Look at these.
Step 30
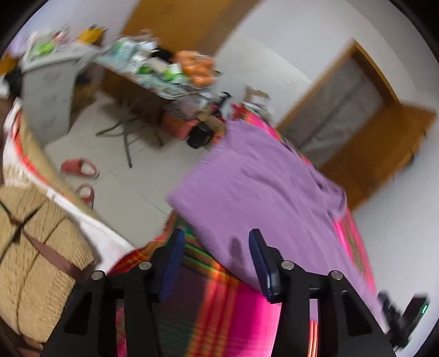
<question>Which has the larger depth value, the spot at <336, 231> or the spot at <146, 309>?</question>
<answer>That's the spot at <336, 231>.</answer>
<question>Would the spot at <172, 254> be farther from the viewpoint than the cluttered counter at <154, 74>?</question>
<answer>No</answer>
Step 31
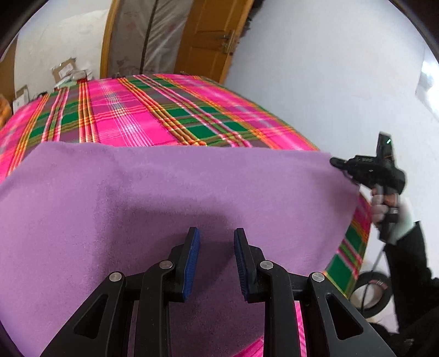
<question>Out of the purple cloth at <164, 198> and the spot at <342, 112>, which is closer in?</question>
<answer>The purple cloth at <164, 198> is the nearer one.</answer>
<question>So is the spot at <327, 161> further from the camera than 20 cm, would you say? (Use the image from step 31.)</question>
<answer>Yes</answer>
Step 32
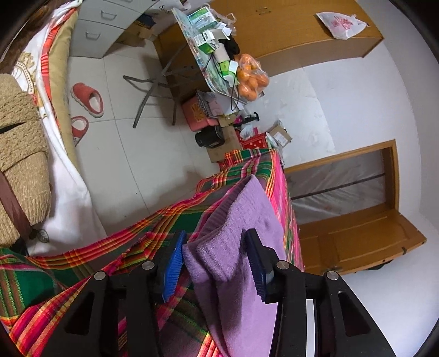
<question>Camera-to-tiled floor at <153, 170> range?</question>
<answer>Depth: 97.3 cm.</answer>
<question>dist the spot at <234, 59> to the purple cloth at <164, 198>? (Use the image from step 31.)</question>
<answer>Somewhere around 142.5 cm.</answer>
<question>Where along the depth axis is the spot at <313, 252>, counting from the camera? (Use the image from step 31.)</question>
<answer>Around 13.9 cm.</answer>
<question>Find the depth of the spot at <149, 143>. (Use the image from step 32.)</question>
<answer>It's roughly 98.3 cm from the lens.</answer>
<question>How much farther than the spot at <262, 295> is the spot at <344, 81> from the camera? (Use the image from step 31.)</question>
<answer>51.1 cm.</answer>
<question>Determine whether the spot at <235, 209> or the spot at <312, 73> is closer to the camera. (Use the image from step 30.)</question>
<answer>the spot at <235, 209></answer>
